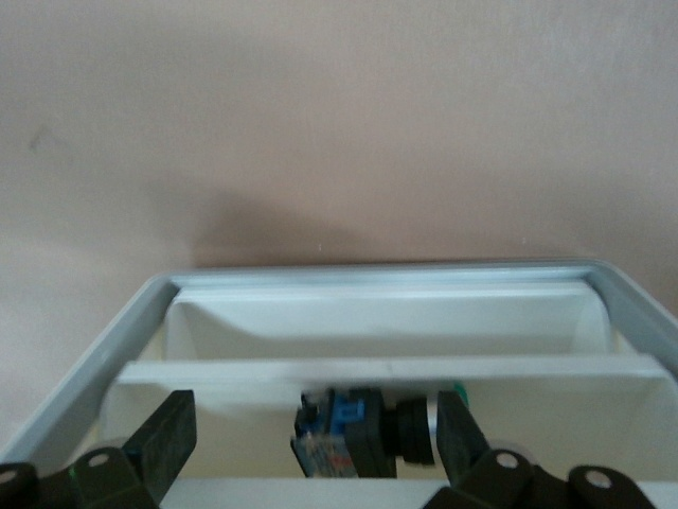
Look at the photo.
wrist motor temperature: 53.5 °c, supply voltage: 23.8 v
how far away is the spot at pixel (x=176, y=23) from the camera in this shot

About 206 mm from the camera.

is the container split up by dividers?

yes, it has dividers making separate compartments.

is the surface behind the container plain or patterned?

mostly plain, with faint smudges

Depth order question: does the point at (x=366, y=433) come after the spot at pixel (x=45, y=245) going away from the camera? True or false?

false

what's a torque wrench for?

it's for tightening a bolt or nut to a specific torque.

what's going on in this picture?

two black gripper fingers reach over a pale divided container with a small black and blue device in one of its compartments, set against a plain beige-pink surface.

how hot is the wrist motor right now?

the wrist motor is at 53.5 °c.

